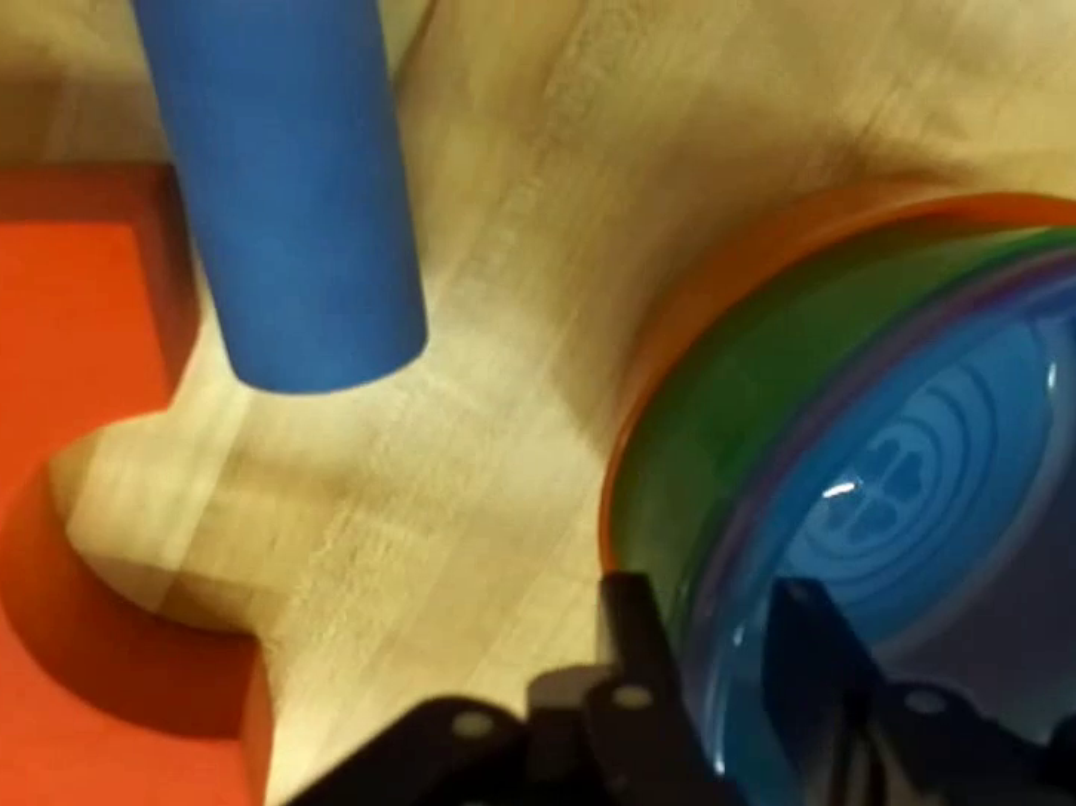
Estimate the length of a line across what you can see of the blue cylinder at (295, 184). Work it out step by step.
True span ≈ 3.7 cm
Endpoints: (185, 203), (401, 166)
Apparent span = √((401 - 185)² + (203 - 166)²) = 219 px
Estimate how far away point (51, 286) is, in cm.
18.4
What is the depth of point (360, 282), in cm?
18.7
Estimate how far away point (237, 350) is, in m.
0.197
